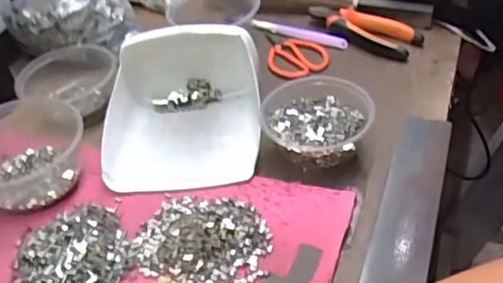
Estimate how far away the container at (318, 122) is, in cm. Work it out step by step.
Edge pixels: (260, 117), (375, 117)
True span ≈ 11.1 cm
Span in pixels = 375 - 260 = 115 px
Focal length ≈ 560 px
Distance from the camera = focal length × true span / span in pixels = 560 × 11.1 / 115 = 54.1 cm
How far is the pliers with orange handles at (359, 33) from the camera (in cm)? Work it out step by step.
Edge pixels: (308, 11), (422, 45)
True span ≈ 15.0 cm
Span in pixels = √((422 - 308)² + (45 - 11)²) = 119 px
Distance from the camera = focal length × true span / span in pixels = 560 × 15.0 / 119 = 70.6 cm
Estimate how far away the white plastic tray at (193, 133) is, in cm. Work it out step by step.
Edge pixels: (180, 25), (180, 189)
True span ≈ 16.5 cm
Span in pixels = 189 - 25 = 164 px
Distance from the camera = focal length × true span / span in pixels = 560 × 16.5 / 164 = 56.3 cm
